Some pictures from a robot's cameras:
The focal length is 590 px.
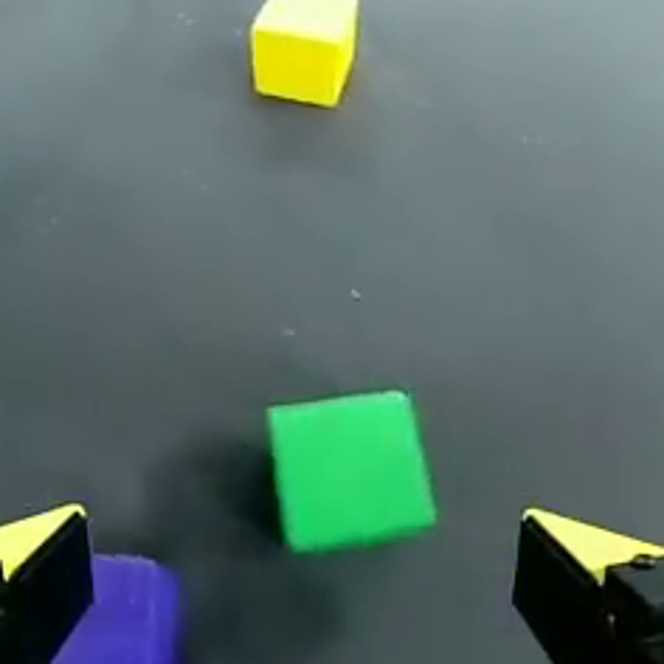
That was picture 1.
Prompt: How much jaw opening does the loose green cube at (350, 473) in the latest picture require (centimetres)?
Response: about 3.3 centimeters

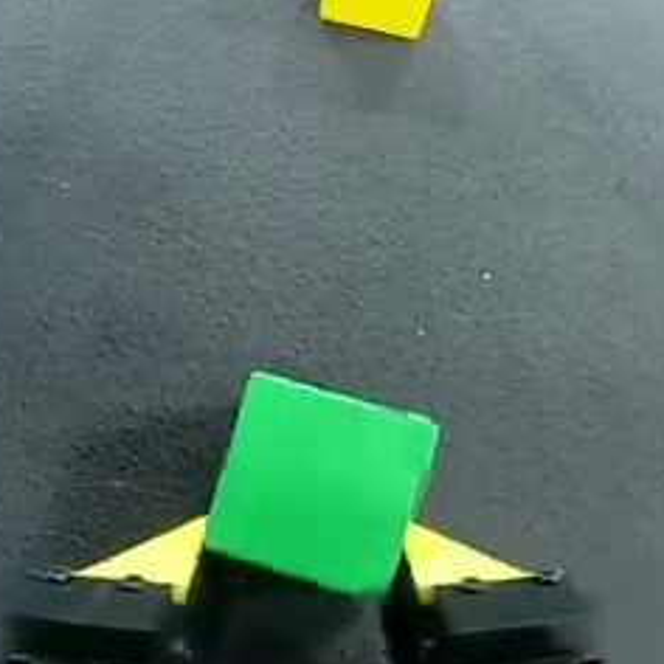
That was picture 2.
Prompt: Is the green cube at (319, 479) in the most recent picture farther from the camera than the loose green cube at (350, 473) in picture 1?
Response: no

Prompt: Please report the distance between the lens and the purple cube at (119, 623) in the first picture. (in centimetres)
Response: about 10.3 centimeters

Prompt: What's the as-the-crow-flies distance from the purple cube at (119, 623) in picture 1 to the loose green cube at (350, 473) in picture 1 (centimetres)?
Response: about 5.7 centimeters

